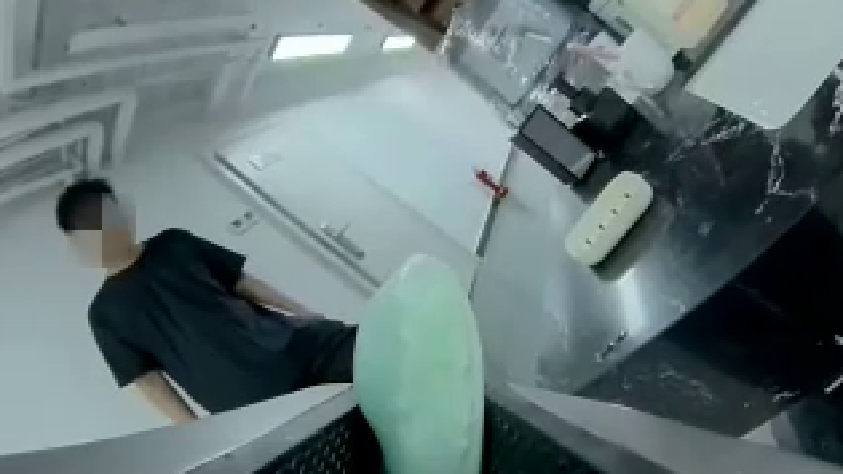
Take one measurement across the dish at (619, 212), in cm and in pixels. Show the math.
Real span ≈ 10.6 cm
Opposite edges: (572, 259), (644, 180)
Apparent span = √((644 − 572)² + (259 − 180)²) = 107 px
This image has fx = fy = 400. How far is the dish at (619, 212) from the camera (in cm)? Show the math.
Distance from the camera = focal length × real span ÷ apparent span = 400 × 10.6 ÷ 107 = 39.6 cm
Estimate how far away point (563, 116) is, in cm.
60.6
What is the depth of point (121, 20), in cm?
154.3
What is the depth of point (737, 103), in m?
0.329
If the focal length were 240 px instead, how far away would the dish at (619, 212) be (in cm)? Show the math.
Distance from the camera = focal length × real span ÷ apparent span = 240 × 10.6 ÷ 107 = 23.8 cm
